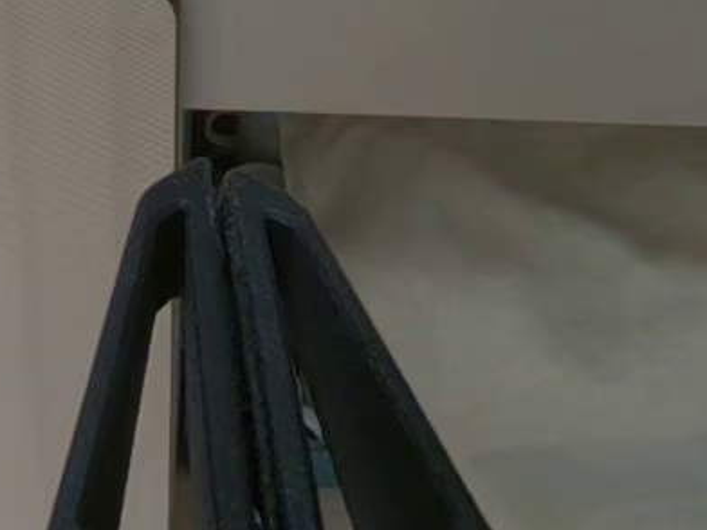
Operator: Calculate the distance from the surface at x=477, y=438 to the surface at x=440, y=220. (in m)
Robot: roughly 0.139m
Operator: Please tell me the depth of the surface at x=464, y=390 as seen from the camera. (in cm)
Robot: roughly 76.4cm
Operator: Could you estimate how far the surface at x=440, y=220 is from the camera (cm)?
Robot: roughly 76.3cm
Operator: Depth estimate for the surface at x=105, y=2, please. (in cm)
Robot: roughly 44.2cm
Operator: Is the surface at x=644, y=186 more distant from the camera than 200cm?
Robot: no
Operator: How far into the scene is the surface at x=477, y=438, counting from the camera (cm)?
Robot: roughly 76.8cm
